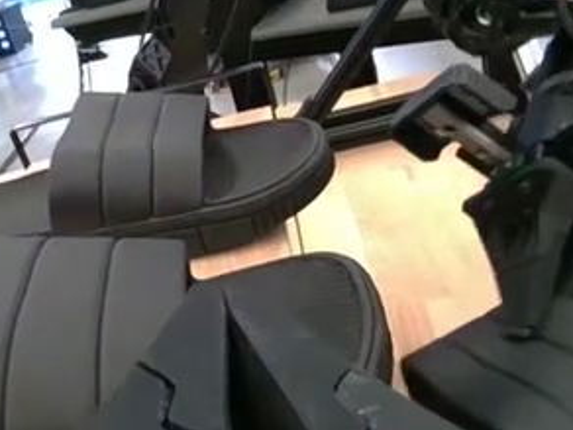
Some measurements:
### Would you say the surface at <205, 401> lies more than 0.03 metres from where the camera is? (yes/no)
yes

